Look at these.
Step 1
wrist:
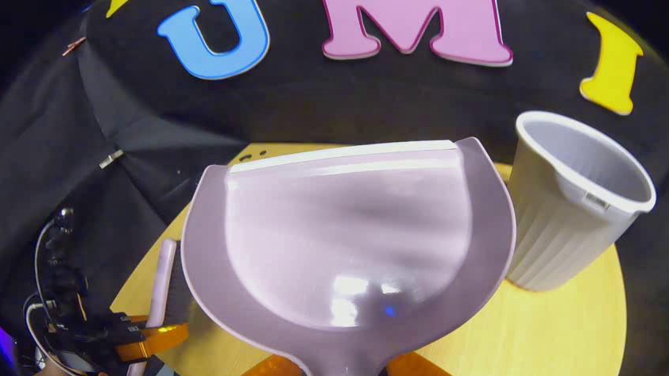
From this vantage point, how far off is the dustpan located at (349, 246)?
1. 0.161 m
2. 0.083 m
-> 1.
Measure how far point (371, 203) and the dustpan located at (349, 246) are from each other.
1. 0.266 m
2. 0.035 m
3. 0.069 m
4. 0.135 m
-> 2.
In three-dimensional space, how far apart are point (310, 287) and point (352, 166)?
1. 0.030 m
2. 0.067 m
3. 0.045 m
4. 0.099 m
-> 4.
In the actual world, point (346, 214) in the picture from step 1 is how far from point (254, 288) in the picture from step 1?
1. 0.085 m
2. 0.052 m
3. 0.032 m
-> 1.
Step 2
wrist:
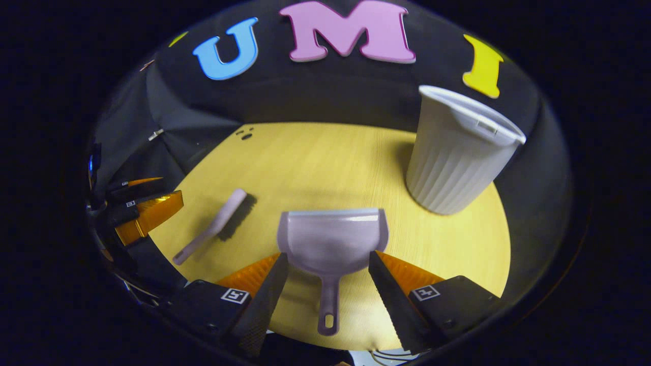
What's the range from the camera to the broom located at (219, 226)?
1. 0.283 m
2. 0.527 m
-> 1.
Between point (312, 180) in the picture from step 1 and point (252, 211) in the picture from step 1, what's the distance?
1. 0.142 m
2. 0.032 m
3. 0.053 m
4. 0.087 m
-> 3.
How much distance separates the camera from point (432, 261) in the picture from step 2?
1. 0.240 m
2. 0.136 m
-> 1.
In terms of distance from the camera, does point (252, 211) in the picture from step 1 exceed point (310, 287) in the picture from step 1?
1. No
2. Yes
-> 2.
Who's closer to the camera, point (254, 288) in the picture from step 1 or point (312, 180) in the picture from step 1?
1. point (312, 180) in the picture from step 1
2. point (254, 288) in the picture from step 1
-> 2.
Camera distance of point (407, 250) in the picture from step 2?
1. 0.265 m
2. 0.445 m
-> 1.
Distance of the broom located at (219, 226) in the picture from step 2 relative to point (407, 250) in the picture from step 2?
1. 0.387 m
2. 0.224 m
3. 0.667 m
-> 1.
